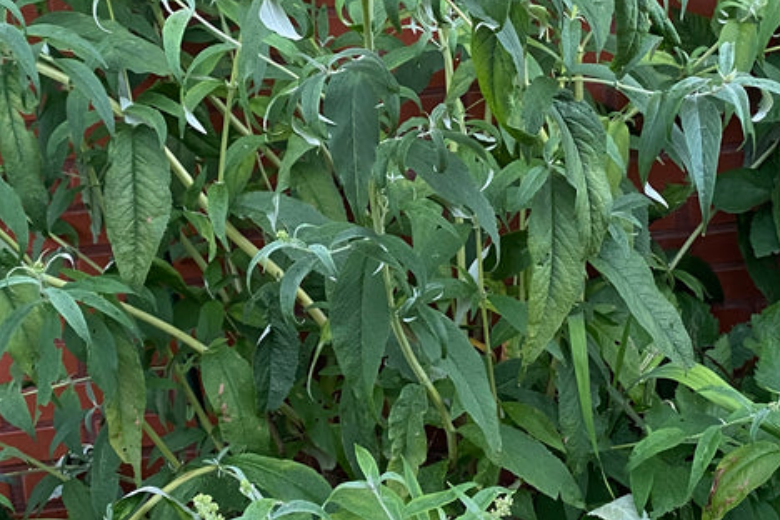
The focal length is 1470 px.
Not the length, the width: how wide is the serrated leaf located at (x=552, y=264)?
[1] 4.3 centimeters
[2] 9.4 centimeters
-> 1
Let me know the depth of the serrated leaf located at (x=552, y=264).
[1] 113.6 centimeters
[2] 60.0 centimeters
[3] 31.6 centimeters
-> 1
